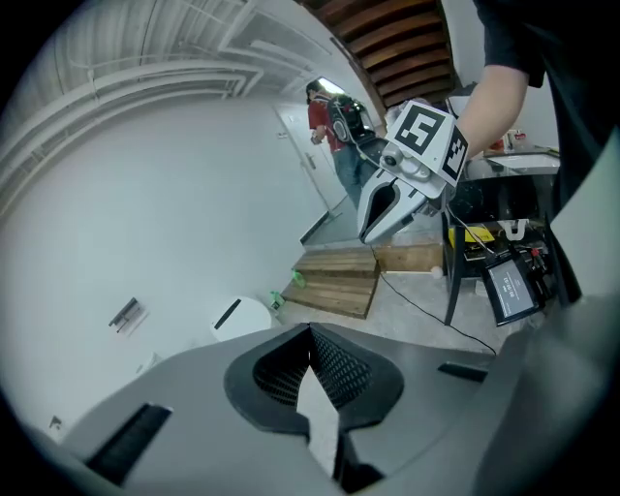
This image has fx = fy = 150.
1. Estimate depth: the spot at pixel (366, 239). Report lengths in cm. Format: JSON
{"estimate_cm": 20.0}
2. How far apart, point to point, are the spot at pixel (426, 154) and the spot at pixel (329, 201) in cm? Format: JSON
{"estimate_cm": 261.3}
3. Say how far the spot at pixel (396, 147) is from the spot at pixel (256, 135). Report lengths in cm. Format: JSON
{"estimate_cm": 217.9}
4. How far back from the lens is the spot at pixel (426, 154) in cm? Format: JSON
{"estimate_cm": 11.0}
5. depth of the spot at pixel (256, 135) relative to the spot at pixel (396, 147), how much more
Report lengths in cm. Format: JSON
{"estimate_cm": 144.8}
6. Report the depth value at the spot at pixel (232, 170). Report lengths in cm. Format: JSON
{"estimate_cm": 137.9}
